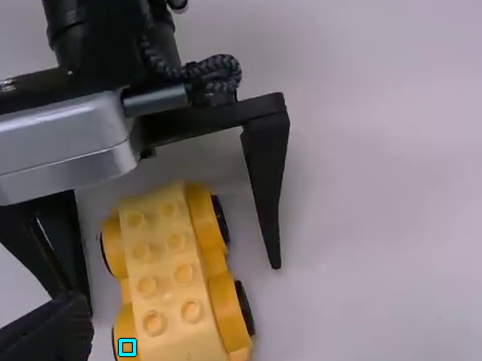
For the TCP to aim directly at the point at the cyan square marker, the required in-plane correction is seven centimetres to the left and seven centimetres down.
